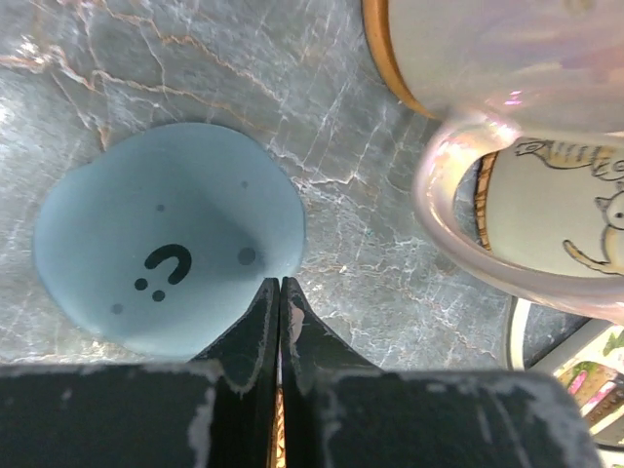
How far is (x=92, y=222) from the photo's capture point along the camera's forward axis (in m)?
0.12

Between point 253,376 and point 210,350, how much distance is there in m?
0.02

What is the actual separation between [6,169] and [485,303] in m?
0.22

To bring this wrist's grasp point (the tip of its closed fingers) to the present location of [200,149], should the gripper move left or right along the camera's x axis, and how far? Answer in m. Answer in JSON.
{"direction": "left", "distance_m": 0.025}

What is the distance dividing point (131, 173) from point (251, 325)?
6.3cm

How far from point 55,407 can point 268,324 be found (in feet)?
0.23

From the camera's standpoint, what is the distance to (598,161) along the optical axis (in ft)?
0.50

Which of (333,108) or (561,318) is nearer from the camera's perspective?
(333,108)

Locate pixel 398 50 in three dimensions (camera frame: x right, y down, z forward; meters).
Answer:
(0.028, -0.061, 0.141)

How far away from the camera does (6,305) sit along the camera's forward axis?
0.12m

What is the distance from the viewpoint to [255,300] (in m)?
0.12

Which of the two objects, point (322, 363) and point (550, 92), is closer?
point (322, 363)

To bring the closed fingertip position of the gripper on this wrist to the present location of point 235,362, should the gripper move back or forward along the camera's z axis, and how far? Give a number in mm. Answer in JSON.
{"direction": "back", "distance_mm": 70}

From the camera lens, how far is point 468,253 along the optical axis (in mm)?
118

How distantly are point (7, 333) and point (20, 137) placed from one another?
0.06m

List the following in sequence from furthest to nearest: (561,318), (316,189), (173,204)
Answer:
(561,318) > (316,189) > (173,204)

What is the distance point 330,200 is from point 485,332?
132 mm

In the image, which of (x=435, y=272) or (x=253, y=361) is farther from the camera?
(x=435, y=272)

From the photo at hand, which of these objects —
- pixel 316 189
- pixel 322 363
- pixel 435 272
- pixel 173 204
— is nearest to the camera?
pixel 322 363

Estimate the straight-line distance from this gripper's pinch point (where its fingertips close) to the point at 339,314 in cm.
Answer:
4.4

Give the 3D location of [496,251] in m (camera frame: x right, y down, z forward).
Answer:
(0.086, 0.008, 0.202)

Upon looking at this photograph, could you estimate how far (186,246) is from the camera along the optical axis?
0.14m

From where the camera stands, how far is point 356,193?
169mm

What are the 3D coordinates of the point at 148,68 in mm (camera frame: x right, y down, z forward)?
(-48, -49, 121)

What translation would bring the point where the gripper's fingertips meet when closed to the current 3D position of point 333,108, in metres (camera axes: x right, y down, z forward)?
(0.019, -0.064, 0.004)

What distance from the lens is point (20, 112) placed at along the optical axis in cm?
10.9

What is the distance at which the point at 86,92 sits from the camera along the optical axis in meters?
0.12
